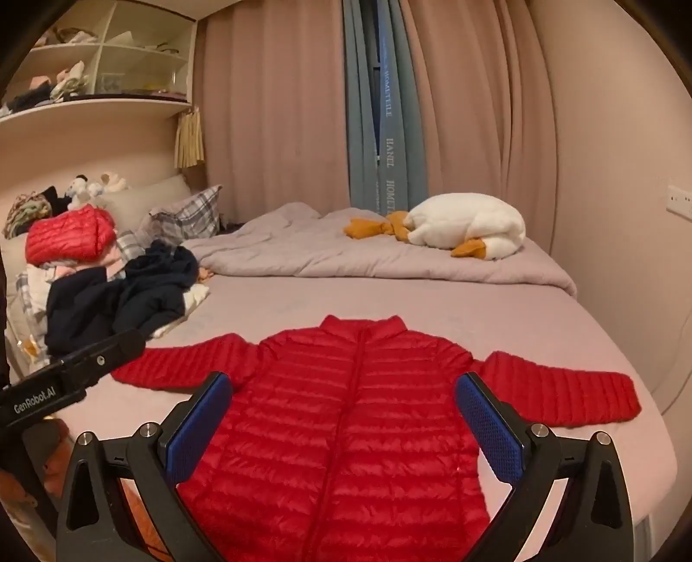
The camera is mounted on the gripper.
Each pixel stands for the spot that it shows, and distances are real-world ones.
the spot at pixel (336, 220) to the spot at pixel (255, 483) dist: 51.6 inches.
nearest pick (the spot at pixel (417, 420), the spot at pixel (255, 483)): The spot at pixel (255, 483).
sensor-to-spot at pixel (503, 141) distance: 44.6 inches.
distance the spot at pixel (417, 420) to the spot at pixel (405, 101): 59.4 inches.
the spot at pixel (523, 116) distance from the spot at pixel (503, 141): 9.2 inches.
